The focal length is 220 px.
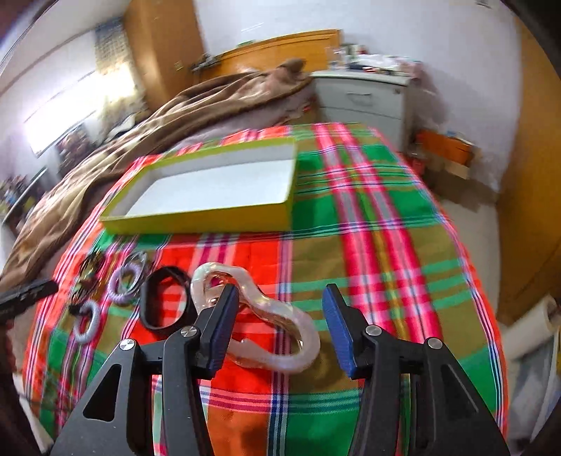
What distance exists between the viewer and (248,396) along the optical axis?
10.8 centimetres

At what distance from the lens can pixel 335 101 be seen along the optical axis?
75.5 centimetres

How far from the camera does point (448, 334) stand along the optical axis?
4.18 inches

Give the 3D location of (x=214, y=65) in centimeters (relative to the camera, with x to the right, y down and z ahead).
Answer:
(-57.6, -152.5, 142.7)

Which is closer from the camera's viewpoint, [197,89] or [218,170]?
[218,170]

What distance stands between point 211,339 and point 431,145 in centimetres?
111.8

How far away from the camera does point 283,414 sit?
9.6 centimetres

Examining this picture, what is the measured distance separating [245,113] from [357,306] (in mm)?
704

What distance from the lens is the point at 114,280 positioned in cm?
18.6

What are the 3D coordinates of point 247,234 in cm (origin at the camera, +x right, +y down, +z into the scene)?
(-3.0, -0.1, 20.7)

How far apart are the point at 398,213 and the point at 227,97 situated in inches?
45.33

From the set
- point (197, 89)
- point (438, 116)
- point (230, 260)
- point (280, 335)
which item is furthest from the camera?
point (197, 89)

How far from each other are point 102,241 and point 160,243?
134 mm

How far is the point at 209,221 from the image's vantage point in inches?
8.03

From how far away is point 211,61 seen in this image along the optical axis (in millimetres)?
1387

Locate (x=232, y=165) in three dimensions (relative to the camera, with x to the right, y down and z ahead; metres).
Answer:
(-0.070, -0.107, 0.313)

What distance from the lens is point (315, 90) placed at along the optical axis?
32.37 inches

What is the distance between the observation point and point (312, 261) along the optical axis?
17.3 cm

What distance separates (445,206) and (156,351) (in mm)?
1199

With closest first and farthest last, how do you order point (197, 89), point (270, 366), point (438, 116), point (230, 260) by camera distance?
point (270, 366) → point (230, 260) → point (438, 116) → point (197, 89)

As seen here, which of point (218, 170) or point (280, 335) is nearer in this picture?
point (280, 335)

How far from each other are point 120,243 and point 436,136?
116.7cm

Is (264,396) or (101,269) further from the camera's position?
(101,269)
